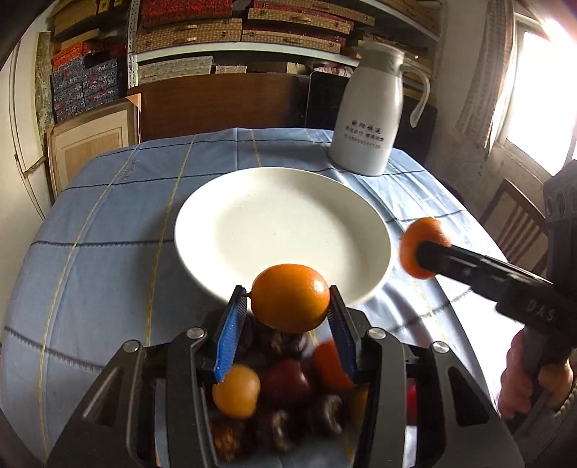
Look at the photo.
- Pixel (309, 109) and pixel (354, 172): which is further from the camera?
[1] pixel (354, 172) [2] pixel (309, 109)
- 2
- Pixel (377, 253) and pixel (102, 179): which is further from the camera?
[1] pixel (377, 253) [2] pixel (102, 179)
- 2
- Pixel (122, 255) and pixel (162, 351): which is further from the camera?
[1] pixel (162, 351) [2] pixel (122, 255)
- 2
